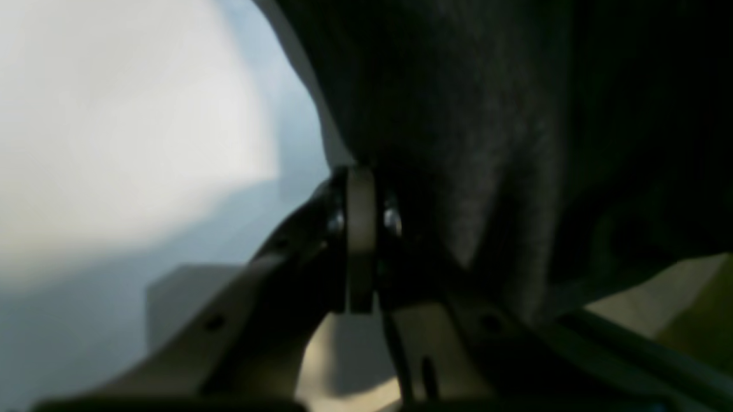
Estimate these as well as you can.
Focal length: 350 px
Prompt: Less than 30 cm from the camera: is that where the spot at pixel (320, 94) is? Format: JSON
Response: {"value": true}

